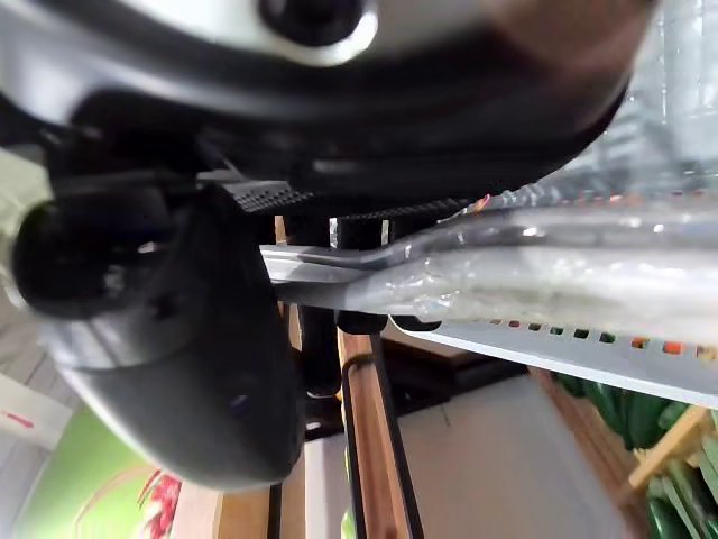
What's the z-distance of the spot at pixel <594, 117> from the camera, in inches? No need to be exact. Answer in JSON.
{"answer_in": 2}

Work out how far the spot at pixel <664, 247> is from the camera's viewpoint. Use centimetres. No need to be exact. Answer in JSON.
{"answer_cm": 5}

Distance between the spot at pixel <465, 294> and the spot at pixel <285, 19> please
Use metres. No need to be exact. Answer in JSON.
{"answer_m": 0.05}

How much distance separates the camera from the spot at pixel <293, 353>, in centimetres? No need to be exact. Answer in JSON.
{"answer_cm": 8}

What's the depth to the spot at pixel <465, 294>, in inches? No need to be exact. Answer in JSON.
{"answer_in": 3}

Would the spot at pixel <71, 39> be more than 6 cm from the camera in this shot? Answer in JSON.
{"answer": false}

